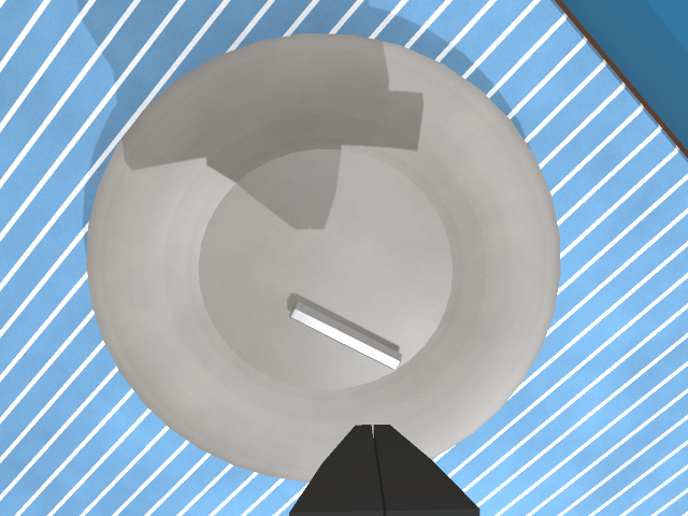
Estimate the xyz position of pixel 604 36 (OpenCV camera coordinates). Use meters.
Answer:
(0.501, -0.427, 0.955)

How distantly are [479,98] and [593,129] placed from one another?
62 millimetres

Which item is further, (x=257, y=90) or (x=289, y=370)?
(x=289, y=370)

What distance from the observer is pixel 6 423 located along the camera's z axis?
0.870 feet

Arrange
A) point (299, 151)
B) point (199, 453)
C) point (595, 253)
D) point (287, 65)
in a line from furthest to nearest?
point (199, 453) > point (595, 253) > point (299, 151) > point (287, 65)

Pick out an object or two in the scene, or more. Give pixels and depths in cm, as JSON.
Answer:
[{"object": "plate", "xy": [329, 227], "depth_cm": 23.3}]

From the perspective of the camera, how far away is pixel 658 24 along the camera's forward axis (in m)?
0.801

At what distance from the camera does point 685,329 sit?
0.255 meters

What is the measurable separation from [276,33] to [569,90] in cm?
13.1

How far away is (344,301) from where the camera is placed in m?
0.243

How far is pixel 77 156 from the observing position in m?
0.225

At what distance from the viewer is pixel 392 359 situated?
0.800 ft

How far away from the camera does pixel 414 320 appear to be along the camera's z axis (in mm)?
247

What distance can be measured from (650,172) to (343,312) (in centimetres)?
15.8

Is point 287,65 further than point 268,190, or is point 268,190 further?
point 268,190

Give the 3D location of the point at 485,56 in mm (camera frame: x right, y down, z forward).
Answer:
(61, -87, 216)

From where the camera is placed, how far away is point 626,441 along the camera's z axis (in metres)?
0.274

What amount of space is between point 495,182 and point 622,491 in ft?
0.665
